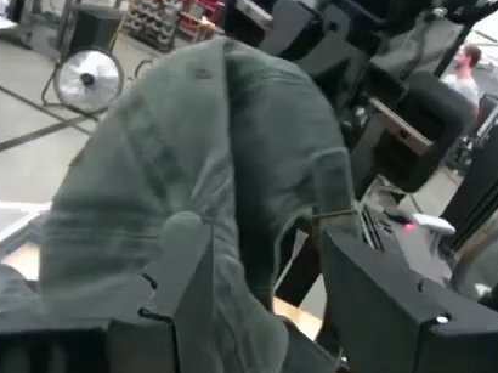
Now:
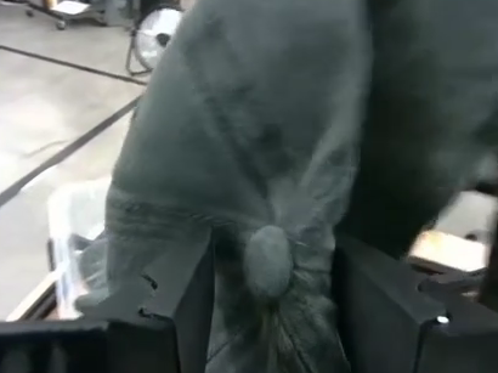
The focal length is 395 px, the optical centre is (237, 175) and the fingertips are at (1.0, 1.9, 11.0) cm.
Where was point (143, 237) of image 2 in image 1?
[74, 244]
